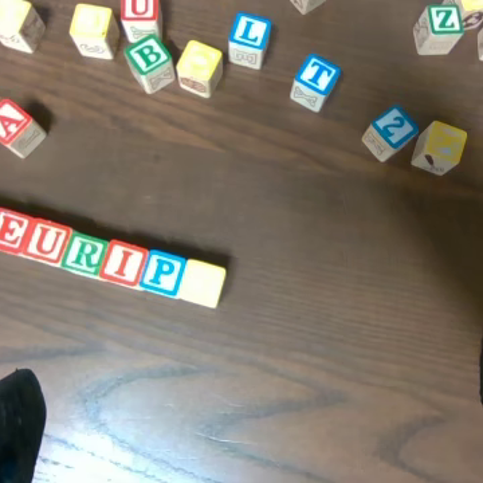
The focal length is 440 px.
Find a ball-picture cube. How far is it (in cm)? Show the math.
Pixel: (393, 128)
Endpoints: (377, 119), (402, 147)
Apparent span = √((402 − 377)² + (147 − 119)²) = 38 px
Actual span ≈ 3.1 cm
Distance from the camera = focal length × actual span / apparent span = 440 × 3.1 / 38 = 35.9 cm
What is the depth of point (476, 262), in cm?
37.0
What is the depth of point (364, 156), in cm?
38.2
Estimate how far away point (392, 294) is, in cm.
36.1
